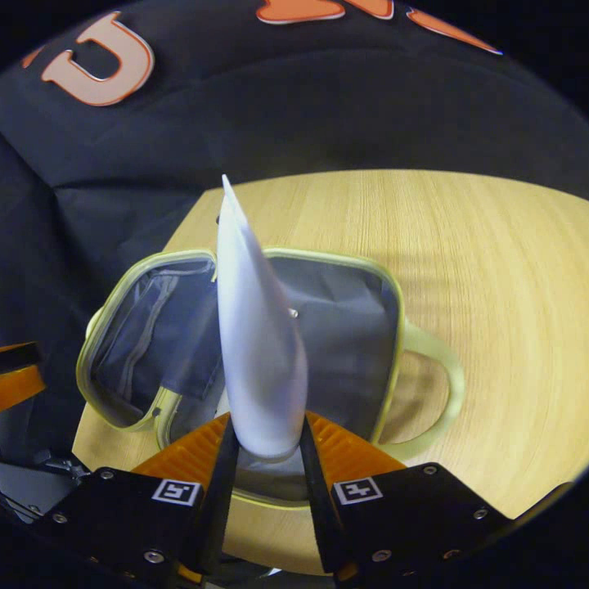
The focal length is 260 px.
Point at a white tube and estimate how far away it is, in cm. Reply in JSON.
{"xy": [263, 348], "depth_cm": 10.5}
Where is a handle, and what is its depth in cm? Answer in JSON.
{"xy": [422, 342], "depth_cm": 22.5}
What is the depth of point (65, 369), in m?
0.675
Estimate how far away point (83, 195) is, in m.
0.533
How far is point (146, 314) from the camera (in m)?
0.408
